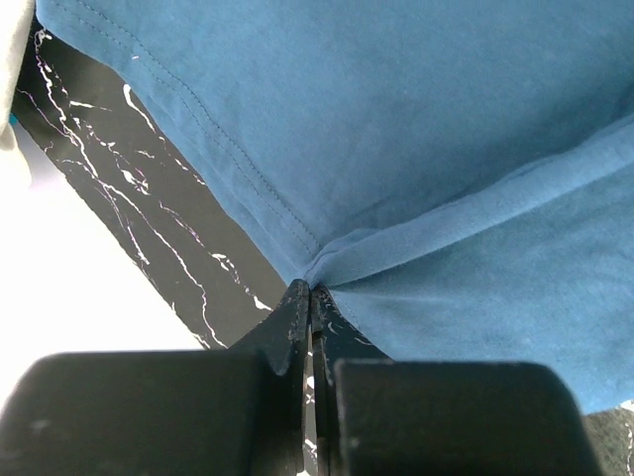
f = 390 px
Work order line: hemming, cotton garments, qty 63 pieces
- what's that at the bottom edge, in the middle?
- Black gripper fingers
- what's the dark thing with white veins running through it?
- A marble-patterned surface
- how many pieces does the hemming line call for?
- The hemming line calls for 63 pieces.
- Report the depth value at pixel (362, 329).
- 7.3 inches
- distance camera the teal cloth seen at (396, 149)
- 5.7 inches
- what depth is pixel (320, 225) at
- 6.9 inches
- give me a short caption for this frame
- Gripper pinching blue fabric on a marbled surface
